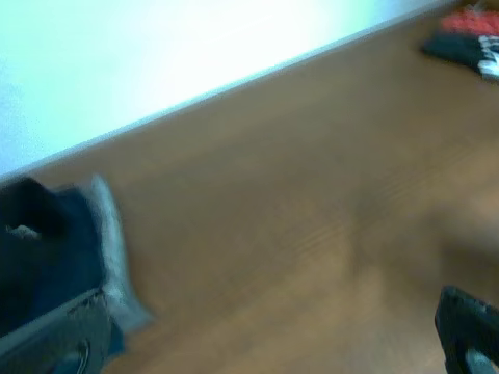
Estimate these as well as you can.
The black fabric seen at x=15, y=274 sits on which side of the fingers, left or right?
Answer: I'd say left.
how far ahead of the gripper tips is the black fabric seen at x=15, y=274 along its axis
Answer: About 20.4cm along the axis.
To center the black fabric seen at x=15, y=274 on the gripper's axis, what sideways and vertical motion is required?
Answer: Go 27.4cm to the left and 16.5cm down.
